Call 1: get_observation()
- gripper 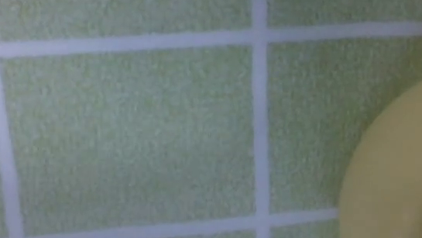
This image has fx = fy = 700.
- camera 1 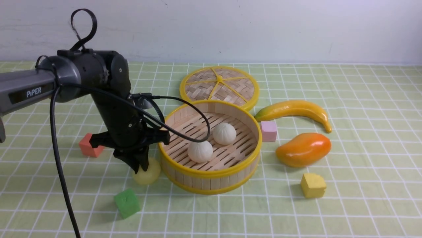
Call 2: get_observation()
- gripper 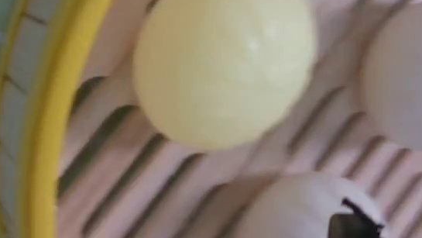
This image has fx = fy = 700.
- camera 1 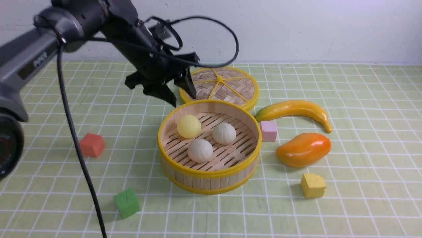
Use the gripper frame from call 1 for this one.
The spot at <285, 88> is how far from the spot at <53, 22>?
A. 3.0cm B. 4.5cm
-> B
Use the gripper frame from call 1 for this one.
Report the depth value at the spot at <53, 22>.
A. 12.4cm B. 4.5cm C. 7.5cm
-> A
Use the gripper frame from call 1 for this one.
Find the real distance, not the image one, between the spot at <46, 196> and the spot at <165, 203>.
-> 2.3cm
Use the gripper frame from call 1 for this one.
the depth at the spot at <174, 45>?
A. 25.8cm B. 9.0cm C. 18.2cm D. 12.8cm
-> D
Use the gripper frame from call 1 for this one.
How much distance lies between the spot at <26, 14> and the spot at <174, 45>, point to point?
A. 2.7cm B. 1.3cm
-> A
